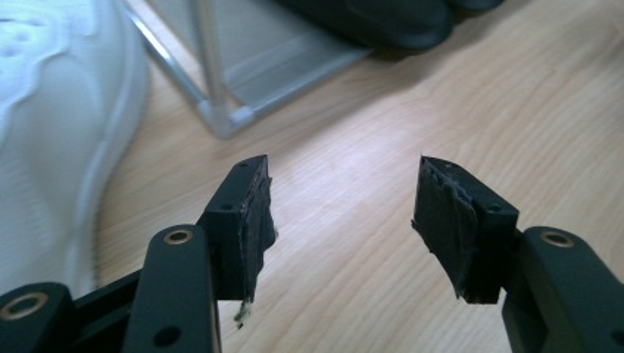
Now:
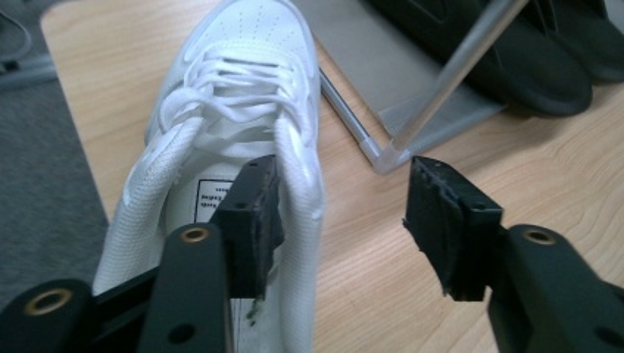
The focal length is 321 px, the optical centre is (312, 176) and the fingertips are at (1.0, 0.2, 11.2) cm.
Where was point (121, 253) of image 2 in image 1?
out of view
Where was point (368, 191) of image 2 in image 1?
[208, 159]
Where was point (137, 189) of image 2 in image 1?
out of view
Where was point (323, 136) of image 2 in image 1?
[155, 107]
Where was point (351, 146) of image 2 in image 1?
[191, 114]
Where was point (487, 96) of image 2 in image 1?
[349, 42]
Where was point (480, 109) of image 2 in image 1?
[341, 56]
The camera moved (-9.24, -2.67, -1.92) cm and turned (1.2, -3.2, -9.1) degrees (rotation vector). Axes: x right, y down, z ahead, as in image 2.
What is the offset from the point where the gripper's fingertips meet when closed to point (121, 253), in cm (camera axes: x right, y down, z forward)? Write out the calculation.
Match in image 1: out of view, so can't triangulate
Depth by eye ≈ 11.7 cm
Right of the camera = (x - centre x) × depth / focal length = (121 - 312) × 11.7 / 321 = -7.0 cm
Down from the camera = (y - centre y) × depth / focal length = (253 - 176) × 11.7 / 321 = 2.8 cm
Offset = (right, down, depth) - fingertips = (-7.0, 2.8, 11.7) - (1.0, 0.2, 11.2) = (-8.0, 2.6, 0.5) cm
Would the fingertips close on that exact spot? no
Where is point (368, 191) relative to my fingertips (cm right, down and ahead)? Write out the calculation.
Match in image 1: (208, 159)
Lens distortion: small
Without the rotation = (208, 159) rotated by (-1.2, 3.2, 9.1) degrees = (231, 151)
Disparity in x = 231 - 368 = -137 px
Pixels from centre = 231 - 312 = -81 px
Depth = (focal length × move right - pixels from centre × move ahead) / disparity = (321 × (-9.24) - (-81) × (-1.92)) / (-137) = (-2966.04 - 155.52) / (-137) = -3121.56 / (-137) = 22.8 cm
Right of the camera = (x - centre x) × depth / focal length = (368 - 312) × 22.8 / 321 = 4.0 cm
Down from the camera = (y - centre y) × depth / focal length = (191 - 176) × 22.8 / 321 = 1.1 cm
Offset = (right, down, depth) - fingertips = (4.0, 1.1, 22.8) - (1.0, 0.2, 11.2) = (3.0, 0.9, 11.6) cm
Would the fingertips close on that exact spot? no
